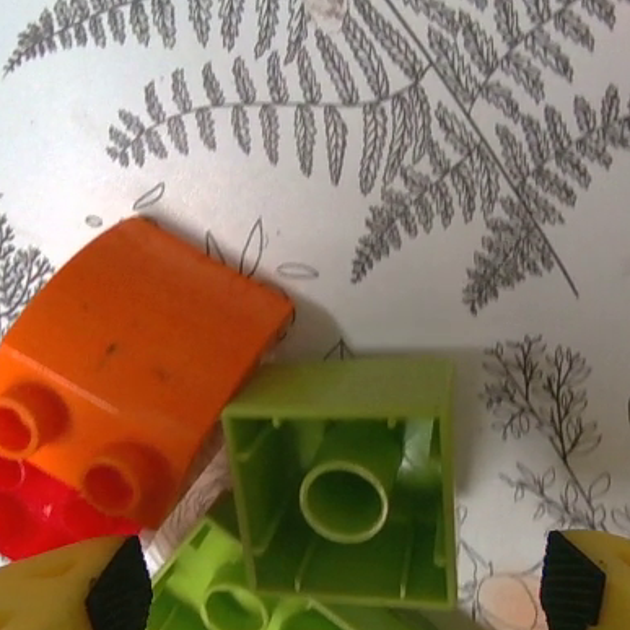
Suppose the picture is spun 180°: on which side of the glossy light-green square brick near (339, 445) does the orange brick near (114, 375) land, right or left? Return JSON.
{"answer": "right"}

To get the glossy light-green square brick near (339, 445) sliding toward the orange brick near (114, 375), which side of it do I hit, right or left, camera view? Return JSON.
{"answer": "right"}

